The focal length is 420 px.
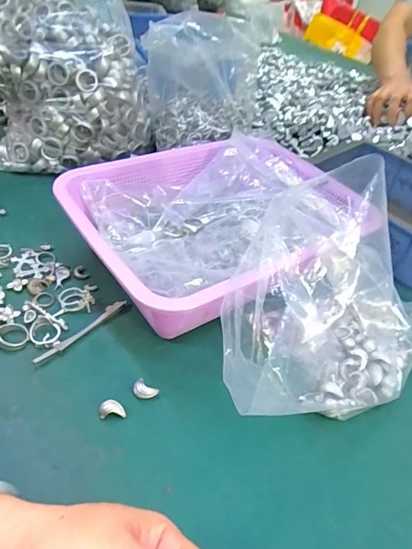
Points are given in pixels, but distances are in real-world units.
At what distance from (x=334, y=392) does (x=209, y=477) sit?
0.415 feet

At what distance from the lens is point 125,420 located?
1.074ft

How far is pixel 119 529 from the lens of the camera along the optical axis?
0.648 feet

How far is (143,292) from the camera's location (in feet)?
1.065

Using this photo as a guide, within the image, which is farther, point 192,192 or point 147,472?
point 192,192

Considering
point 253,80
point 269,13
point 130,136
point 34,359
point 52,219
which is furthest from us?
point 269,13

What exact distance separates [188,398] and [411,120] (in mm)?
640

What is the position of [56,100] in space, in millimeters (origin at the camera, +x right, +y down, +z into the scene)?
(-180, -209, 503)

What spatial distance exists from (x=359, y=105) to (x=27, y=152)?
59.8cm

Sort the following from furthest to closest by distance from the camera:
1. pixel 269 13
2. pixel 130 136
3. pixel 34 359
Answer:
pixel 269 13 → pixel 130 136 → pixel 34 359

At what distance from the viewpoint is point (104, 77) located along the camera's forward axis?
1.655ft

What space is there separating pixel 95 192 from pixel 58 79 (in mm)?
160

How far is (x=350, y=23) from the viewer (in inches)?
79.13

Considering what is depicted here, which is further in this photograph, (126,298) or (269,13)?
(269,13)

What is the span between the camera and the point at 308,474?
0.316m

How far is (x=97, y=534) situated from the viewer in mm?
196

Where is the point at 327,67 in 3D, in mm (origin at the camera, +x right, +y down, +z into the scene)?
(305, -519, 1050)

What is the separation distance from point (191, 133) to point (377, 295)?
33.9cm

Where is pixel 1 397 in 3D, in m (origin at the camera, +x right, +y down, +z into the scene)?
(-0.159, 0.096, 0.327)

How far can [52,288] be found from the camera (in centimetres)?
41.5

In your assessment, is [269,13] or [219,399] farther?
[269,13]

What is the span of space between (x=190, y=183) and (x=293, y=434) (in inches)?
11.89

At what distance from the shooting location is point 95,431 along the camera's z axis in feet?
1.041
